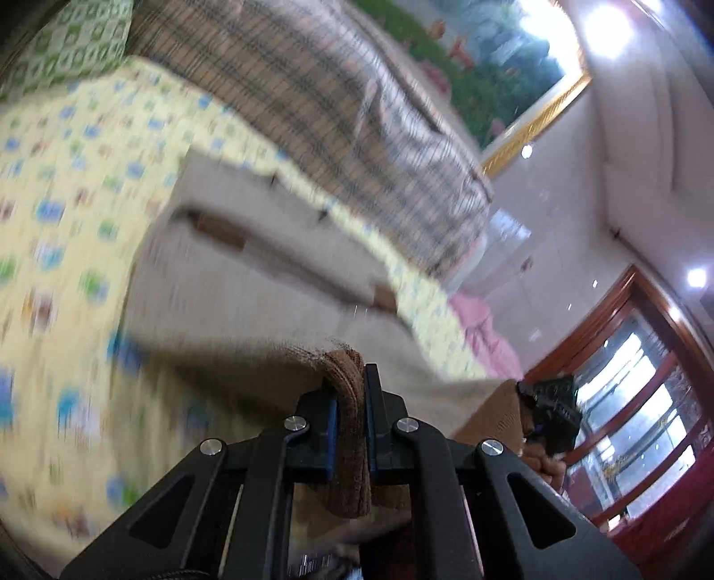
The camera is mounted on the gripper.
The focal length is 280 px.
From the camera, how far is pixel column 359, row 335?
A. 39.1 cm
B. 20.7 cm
A.
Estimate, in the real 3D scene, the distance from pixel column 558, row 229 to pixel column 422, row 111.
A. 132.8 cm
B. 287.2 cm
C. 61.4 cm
A.
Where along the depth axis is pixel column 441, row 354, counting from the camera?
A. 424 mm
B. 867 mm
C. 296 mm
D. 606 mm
D.
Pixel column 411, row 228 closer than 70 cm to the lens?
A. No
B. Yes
A.
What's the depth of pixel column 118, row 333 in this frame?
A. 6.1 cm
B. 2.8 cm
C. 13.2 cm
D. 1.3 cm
C.
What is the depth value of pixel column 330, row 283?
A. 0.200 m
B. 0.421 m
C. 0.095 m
B.
